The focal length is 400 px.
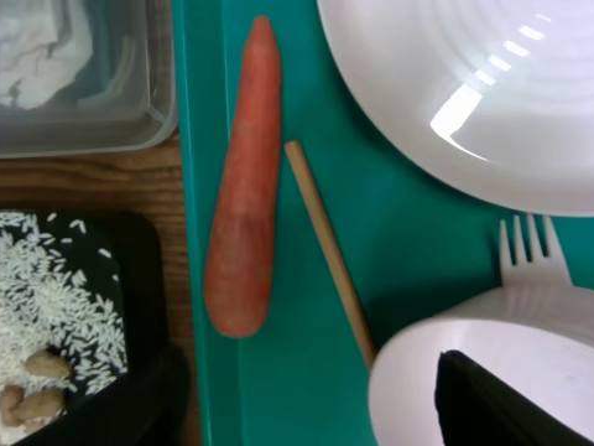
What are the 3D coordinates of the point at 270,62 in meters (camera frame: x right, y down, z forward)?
(-0.011, -0.064, 0.162)

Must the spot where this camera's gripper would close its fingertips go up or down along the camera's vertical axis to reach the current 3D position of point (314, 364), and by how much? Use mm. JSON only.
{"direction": "down", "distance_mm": 33}

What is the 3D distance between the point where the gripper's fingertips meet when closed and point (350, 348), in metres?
0.10

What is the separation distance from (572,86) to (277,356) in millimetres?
168

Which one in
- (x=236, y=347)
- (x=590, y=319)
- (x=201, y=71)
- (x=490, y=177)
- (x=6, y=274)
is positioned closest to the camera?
(x=590, y=319)

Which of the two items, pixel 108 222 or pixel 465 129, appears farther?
pixel 108 222

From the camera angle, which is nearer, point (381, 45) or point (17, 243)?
point (381, 45)

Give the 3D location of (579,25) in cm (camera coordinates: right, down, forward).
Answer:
(10.4, -7.2, 14.2)

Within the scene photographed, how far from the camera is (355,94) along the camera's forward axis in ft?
0.48

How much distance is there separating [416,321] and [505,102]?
9.8 cm

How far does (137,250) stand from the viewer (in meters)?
0.18

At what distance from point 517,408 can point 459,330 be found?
2.37 inches

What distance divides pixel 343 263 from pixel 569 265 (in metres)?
0.09

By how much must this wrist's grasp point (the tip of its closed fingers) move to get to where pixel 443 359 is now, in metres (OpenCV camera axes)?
(0.030, -0.003, -0.005)

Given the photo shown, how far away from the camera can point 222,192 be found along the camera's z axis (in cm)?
16.6

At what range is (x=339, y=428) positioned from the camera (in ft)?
0.63

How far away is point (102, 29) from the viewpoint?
0.538ft

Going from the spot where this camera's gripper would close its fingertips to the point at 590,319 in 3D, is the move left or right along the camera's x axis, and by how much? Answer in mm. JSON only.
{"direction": "right", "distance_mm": 83}

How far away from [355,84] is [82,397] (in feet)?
0.70

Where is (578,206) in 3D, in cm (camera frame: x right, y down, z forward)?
(10.1, -0.6, 13.9)

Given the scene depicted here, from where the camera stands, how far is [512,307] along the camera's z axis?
0.404 feet

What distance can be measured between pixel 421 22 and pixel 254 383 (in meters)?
0.18

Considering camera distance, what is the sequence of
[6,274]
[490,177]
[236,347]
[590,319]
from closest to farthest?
1. [590,319]
2. [490,177]
3. [236,347]
4. [6,274]

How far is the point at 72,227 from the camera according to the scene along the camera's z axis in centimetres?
20.6

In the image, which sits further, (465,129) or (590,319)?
(465,129)

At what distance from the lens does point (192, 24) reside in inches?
6.54

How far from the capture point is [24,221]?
21.1cm
